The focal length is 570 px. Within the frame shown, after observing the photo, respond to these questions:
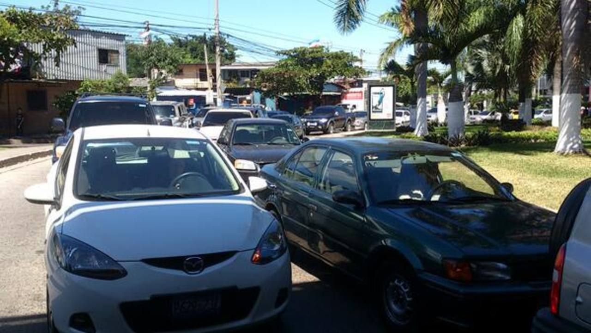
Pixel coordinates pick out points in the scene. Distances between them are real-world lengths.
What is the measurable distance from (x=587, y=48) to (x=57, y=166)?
1686cm

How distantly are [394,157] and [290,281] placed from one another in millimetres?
2070

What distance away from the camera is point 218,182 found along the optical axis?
5.18 metres

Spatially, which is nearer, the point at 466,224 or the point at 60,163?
the point at 466,224

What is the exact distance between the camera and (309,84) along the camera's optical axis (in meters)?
53.4

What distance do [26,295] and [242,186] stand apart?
2400mm

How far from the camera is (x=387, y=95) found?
3064 cm

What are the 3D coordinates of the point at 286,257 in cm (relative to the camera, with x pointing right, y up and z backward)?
(-7, -69, -432)

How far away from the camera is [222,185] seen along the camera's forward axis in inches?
202

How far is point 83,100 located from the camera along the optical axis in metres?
12.0

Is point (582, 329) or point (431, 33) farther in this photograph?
point (431, 33)

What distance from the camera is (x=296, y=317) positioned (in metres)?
5.00

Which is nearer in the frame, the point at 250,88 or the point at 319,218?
the point at 319,218

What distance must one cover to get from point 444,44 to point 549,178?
8002 mm

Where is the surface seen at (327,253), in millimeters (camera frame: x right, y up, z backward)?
(312, -860, -5660)

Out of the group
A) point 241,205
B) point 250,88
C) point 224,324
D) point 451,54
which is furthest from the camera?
point 250,88

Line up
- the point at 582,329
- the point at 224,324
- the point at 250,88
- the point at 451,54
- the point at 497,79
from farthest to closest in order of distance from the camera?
the point at 250,88, the point at 497,79, the point at 451,54, the point at 224,324, the point at 582,329

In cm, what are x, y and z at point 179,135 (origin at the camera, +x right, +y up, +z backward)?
(-114, 30, -560)

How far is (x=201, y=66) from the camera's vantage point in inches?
2803

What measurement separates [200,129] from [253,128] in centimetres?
406

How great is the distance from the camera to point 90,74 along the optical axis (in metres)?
36.9

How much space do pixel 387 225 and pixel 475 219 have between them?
753mm

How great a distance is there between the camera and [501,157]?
50.5 feet
